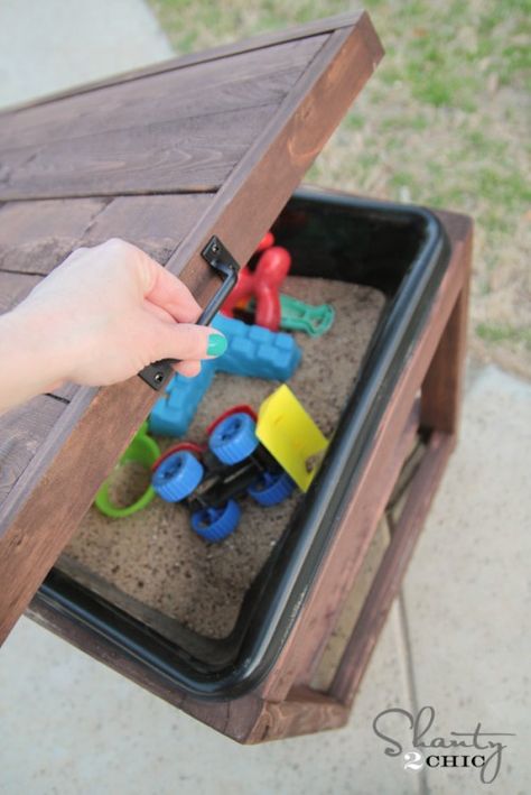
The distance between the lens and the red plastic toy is 1.34 m.
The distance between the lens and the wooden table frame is 1.06 m.
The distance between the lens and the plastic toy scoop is 1.34 m.
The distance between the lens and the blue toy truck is 1.25 m.
